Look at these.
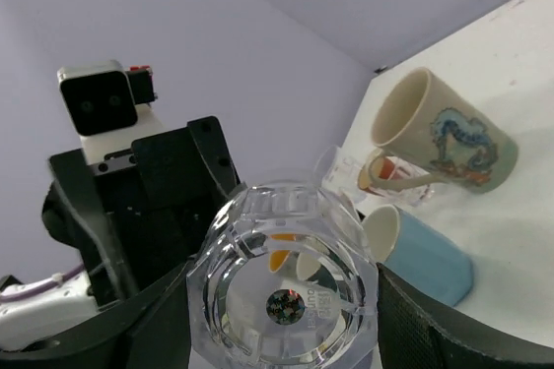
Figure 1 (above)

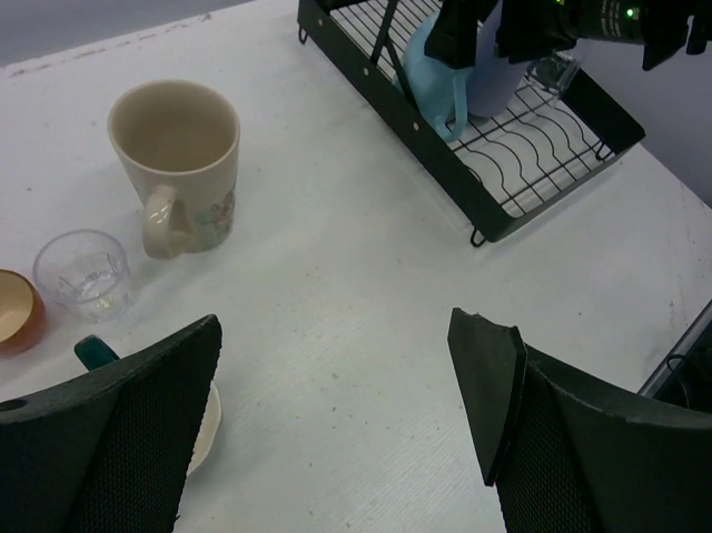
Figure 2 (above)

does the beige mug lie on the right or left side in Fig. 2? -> left
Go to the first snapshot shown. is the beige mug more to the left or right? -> right
